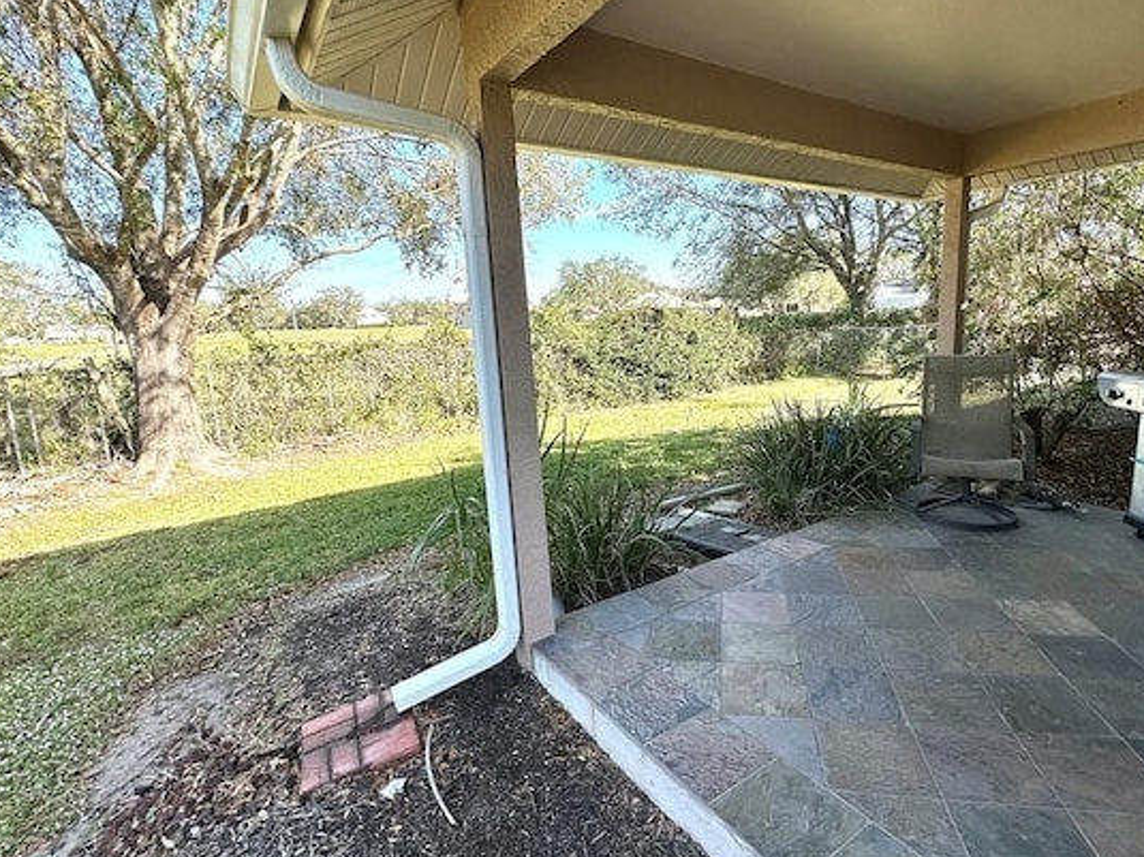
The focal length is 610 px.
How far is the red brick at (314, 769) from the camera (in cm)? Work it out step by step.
Opposite edges: (314, 750), (314, 791)
Actual size ≈ 13.4 cm
Size in pixels = 791 - 750 = 41 px
Distance = focal length * actual size / size in pixels = 610 * 13.4 / 41 = 199.4 cm
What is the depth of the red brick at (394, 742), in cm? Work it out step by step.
Opposite edges: (357, 755), (421, 736)
Actual size ≈ 22.6 cm
Size in pixels = sqrt((421 - 357)^2 + (755 - 736)^2) = 67 px
Distance = focal length * actual size / size in pixels = 610 * 22.6 / 67 = 205.8 cm
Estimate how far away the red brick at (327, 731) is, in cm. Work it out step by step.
Opposite edges: (300, 740), (354, 715)
Actual size ≈ 21.6 cm
Size in pixels = sqrt((354 - 300)^2 + (740 - 715)^2) = 60 px
Distance = focal length * actual size / size in pixels = 610 * 21.6 / 60 = 219.6 cm
